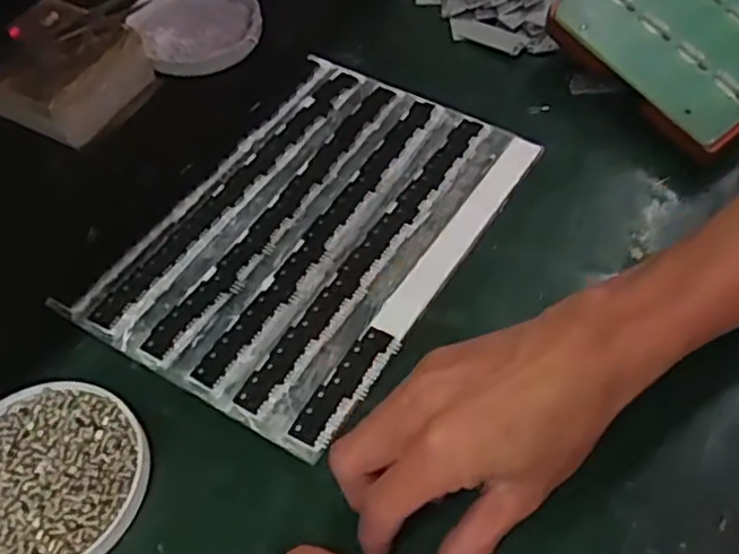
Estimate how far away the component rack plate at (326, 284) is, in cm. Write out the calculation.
Endpoints: (398, 88), (183, 391)
Real span ≈ 22.5 cm
Apparent span = √((398 - 183)² + (391 - 88)²) = 372 px
Focal length ≈ 700 px
Distance = focal length × real span / apparent span = 700 × 22.5 / 372 = 42.3 cm
